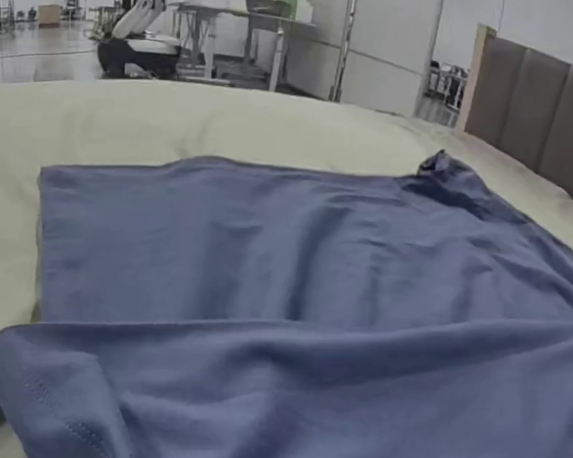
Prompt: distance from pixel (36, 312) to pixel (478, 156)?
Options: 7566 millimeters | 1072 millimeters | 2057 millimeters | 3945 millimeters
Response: 1072 millimeters

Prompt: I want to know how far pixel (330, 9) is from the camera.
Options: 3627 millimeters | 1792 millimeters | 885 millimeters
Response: 3627 millimeters

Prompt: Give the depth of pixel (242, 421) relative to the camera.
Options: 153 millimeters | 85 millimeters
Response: 153 millimeters

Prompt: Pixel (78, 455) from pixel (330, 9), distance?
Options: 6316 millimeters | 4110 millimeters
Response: 4110 millimeters

